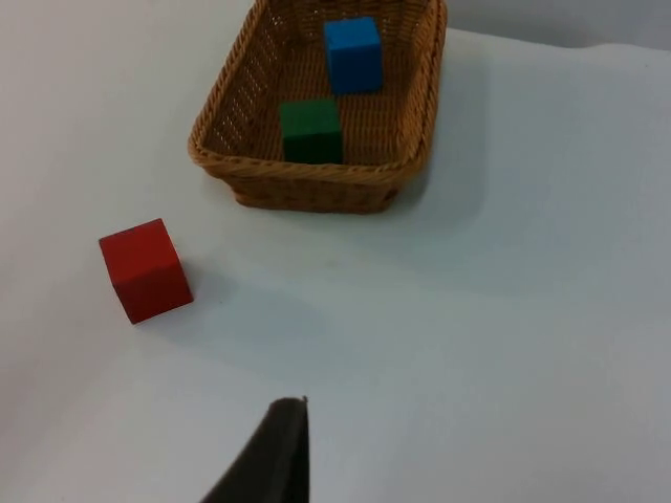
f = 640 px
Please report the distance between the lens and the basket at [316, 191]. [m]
I'd estimate 0.515 m.

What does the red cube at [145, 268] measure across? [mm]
Probably around 49 mm.

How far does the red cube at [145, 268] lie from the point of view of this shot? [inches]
Its depth is about 17.9 in.

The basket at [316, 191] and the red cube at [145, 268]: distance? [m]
About 0.148 m apart.

